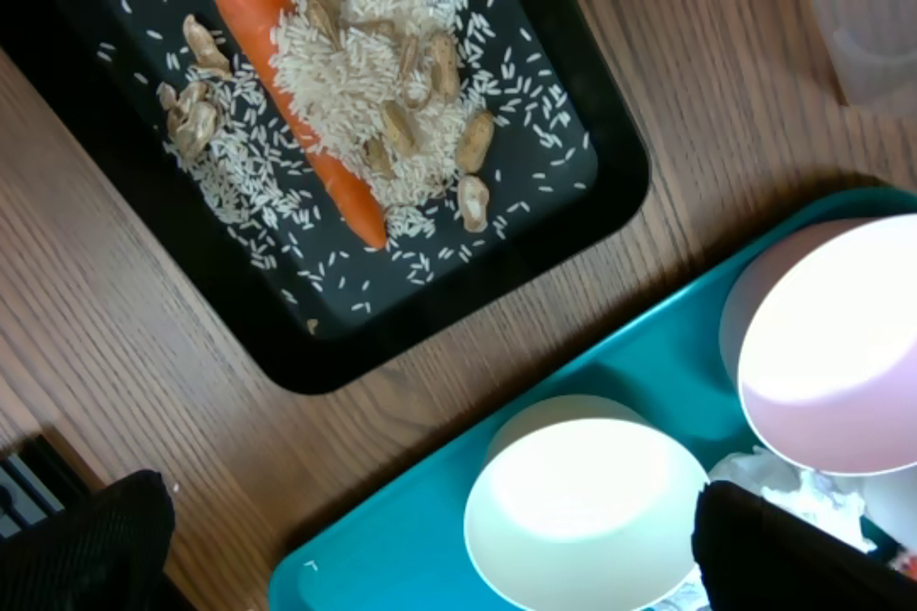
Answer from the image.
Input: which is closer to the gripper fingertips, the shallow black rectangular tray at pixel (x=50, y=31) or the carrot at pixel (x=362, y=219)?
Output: carrot
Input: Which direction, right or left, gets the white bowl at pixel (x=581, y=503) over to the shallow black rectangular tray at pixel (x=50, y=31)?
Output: left
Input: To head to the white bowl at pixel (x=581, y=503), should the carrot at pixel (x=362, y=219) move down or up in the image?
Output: down
